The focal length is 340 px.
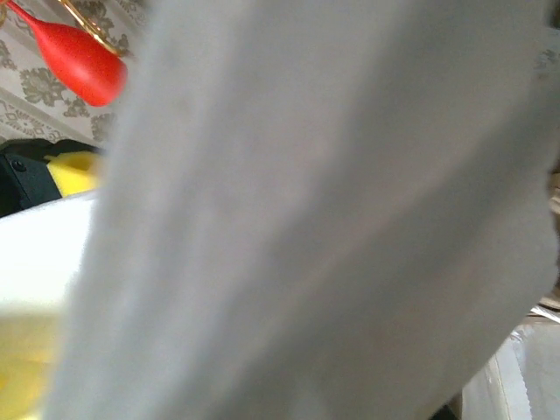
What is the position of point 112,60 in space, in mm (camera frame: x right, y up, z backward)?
(-240, 210, -478)

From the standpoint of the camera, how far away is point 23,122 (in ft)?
1.890

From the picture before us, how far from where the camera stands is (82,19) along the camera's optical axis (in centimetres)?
41.1

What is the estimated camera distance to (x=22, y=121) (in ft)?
1.884

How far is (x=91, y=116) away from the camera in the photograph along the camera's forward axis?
663mm

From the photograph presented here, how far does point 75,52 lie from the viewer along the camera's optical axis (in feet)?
1.433

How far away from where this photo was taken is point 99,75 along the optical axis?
46.8cm

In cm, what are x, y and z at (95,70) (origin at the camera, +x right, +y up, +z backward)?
(-25.6, 19.1, -46.3)

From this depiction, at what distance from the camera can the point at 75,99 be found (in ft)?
2.049

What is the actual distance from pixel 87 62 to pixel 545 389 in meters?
0.651

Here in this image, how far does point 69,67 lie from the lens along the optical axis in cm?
44.5

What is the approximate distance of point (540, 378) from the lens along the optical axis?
0.337 metres

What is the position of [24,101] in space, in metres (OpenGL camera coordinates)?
(-0.432, 0.180, -0.564)
